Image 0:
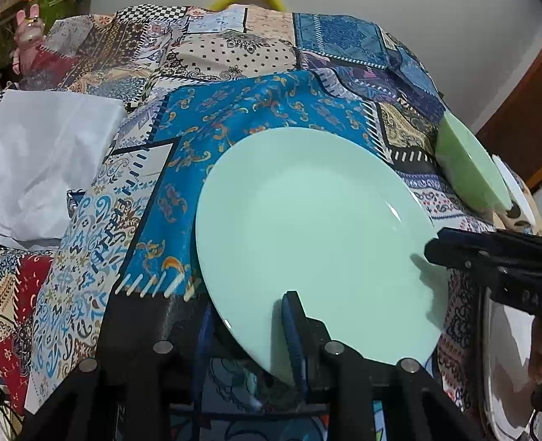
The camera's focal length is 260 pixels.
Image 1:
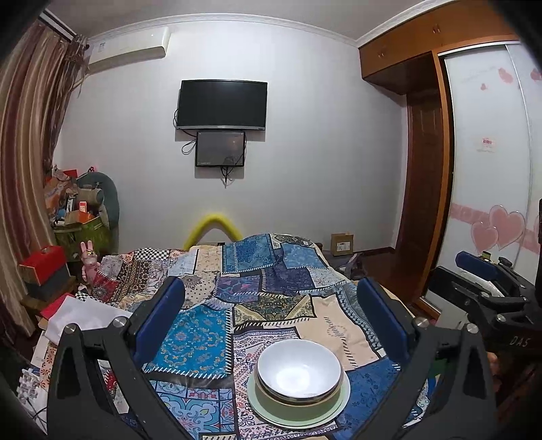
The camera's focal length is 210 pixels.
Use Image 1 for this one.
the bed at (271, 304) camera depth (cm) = 59
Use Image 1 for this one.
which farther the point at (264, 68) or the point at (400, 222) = point at (400, 222)
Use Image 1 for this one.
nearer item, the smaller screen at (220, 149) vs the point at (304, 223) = smaller screen at (220, 149)
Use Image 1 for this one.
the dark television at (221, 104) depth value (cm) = 148
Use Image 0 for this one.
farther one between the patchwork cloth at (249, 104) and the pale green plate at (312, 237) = patchwork cloth
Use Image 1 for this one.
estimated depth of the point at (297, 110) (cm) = 170
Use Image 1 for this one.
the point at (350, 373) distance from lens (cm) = 33
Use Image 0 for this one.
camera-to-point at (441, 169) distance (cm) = 25
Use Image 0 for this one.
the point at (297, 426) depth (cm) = 10
